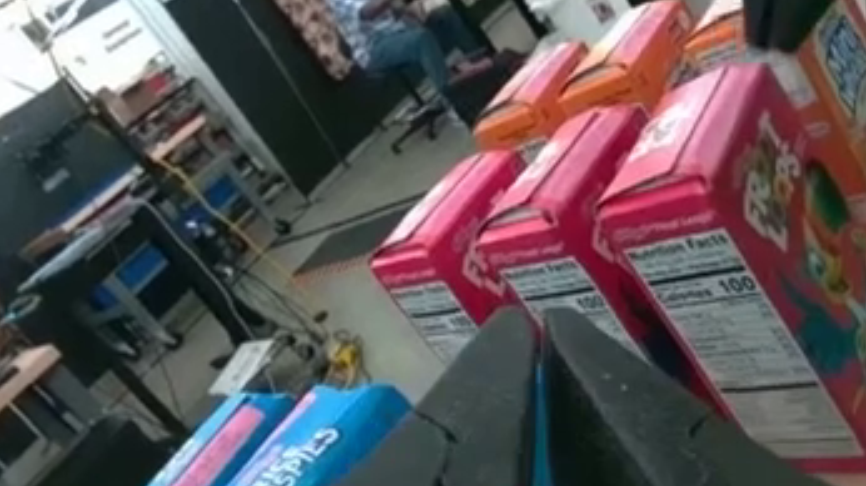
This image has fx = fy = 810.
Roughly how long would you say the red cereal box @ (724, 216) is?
0.134 m.
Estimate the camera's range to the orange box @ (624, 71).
0.354 m.
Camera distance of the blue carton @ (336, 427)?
0.226 m.
